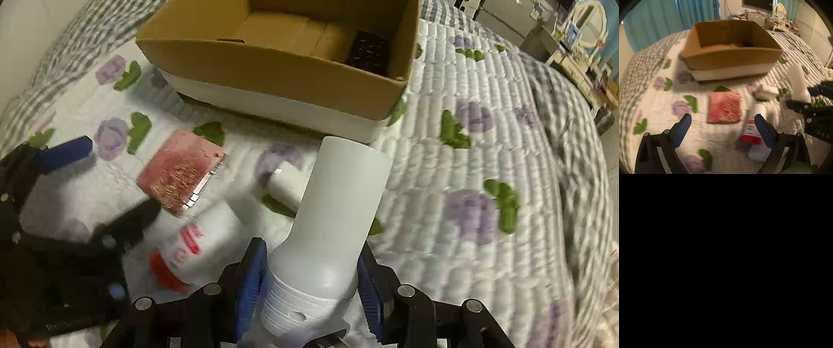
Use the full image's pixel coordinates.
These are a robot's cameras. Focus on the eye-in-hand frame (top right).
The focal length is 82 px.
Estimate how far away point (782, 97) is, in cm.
18.4
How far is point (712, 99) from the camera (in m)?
0.178
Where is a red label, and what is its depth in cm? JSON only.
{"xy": [754, 131], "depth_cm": 12.5}
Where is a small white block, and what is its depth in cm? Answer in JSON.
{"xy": [767, 91], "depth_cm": 16.7}
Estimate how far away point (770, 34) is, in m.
0.301
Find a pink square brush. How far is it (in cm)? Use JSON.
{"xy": [724, 107], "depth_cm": 16.4}
